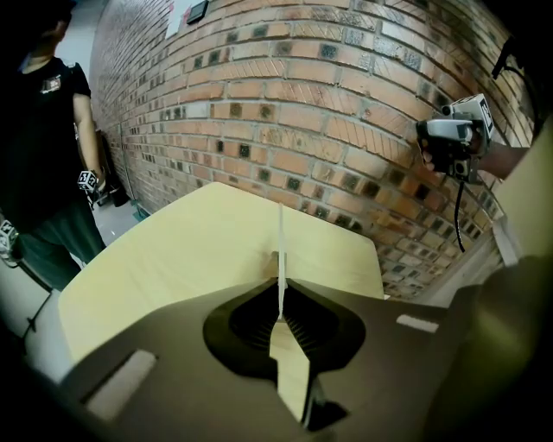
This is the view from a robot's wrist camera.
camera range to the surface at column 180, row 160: 48.5 cm.
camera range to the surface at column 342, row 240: 34.6 cm.
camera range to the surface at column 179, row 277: 18.6 cm.
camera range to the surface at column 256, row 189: 43.8 cm.
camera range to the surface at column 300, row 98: 24.7 cm.
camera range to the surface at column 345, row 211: 37.2 cm.
